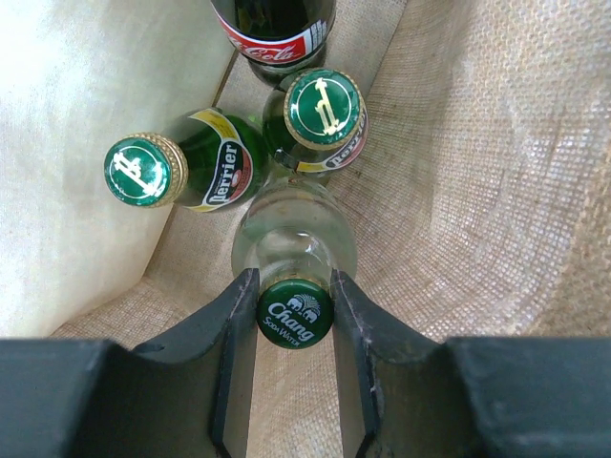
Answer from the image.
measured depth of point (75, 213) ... 8.0 in
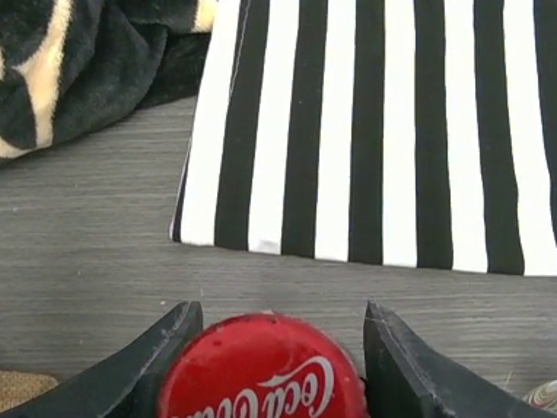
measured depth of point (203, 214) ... 12.8 in
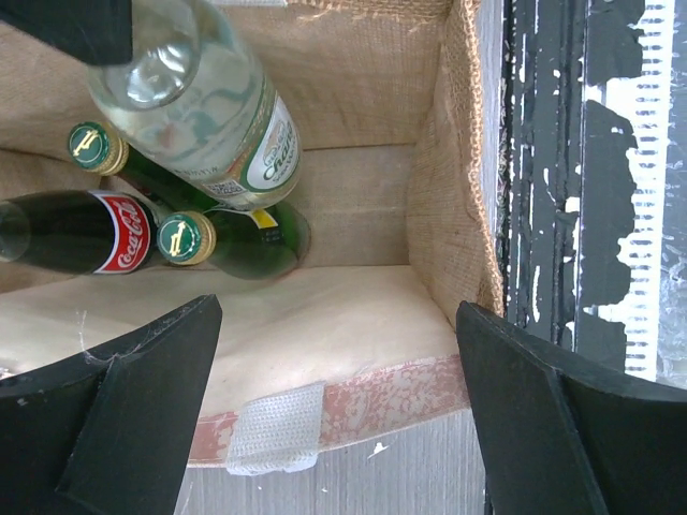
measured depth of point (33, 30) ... 4.1 in
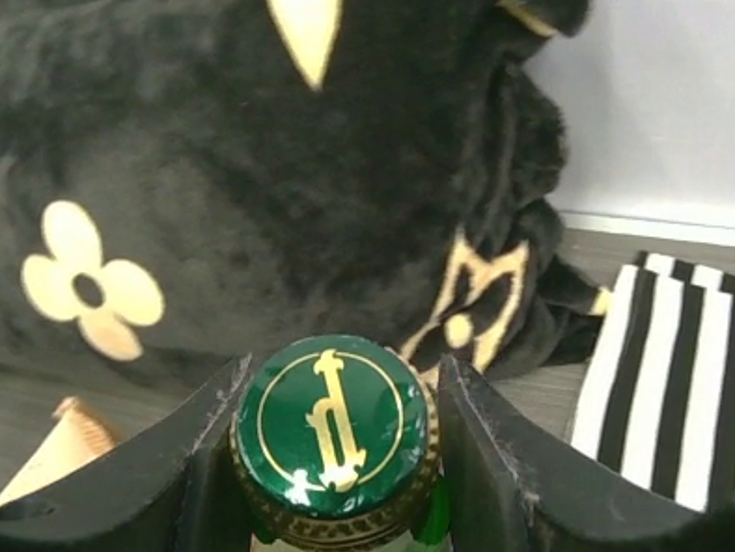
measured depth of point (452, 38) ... 16.1 in
